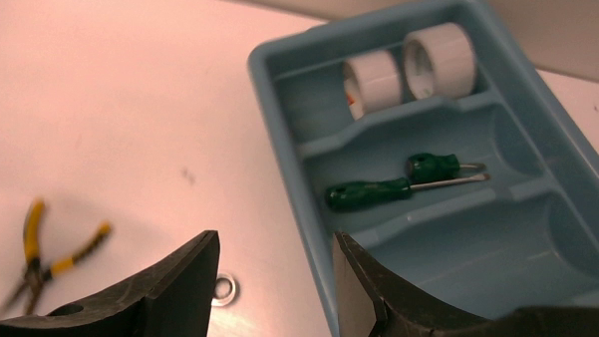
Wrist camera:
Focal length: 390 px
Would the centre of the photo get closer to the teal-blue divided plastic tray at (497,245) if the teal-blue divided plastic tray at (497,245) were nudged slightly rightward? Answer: no
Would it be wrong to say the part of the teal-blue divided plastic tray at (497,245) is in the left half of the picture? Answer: yes
